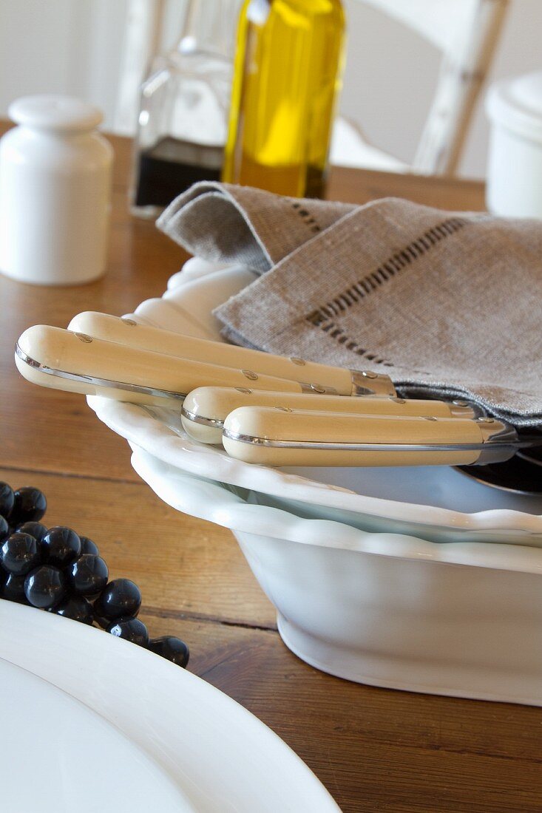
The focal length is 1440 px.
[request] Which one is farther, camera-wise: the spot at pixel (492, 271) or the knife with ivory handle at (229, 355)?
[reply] the spot at pixel (492, 271)
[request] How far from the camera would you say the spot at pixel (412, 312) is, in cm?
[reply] approx. 51.3 centimetres
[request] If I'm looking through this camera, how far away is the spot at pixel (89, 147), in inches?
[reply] approx. 25.4 inches
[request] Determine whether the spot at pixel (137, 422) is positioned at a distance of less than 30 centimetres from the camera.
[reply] no
